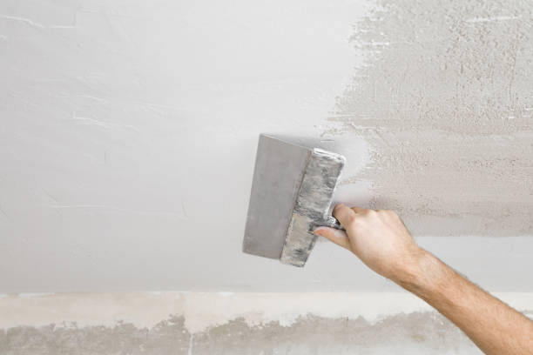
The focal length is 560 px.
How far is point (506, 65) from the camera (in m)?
0.696
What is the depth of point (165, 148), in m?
0.832
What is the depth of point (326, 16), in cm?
65.8
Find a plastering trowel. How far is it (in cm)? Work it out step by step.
Position in the image: (289, 200)
Edges: (275, 257), (303, 146)
Apparent size = √((303 - 275)² + (257 - 146)²) = 114 px
Physical size ≈ 17.5 cm
Distance from the camera = focal length · physical size / apparent size = 560 · 17.5 / 114 = 86.0 cm
